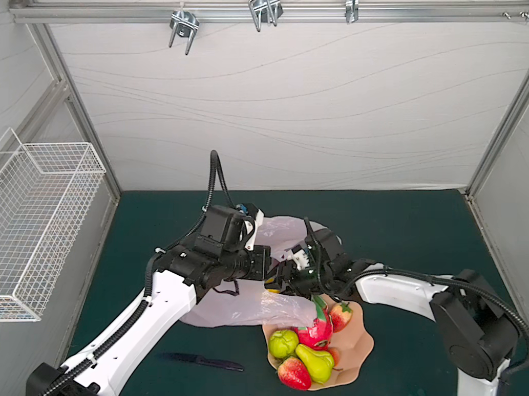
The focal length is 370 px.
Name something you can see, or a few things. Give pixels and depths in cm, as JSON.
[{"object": "white wire basket", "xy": [1, 251], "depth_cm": 69.9}, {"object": "dark blue knife", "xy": [230, 365], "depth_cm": 87.2}]
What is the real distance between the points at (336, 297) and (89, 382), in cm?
44.2
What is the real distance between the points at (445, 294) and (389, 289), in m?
0.100
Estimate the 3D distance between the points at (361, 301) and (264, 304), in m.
0.192
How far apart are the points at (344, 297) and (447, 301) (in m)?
0.220
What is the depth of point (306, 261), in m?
0.879
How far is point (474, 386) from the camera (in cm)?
56.4
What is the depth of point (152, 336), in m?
0.481
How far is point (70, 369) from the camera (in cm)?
42.8
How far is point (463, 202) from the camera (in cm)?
124.2
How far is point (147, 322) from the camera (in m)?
0.483
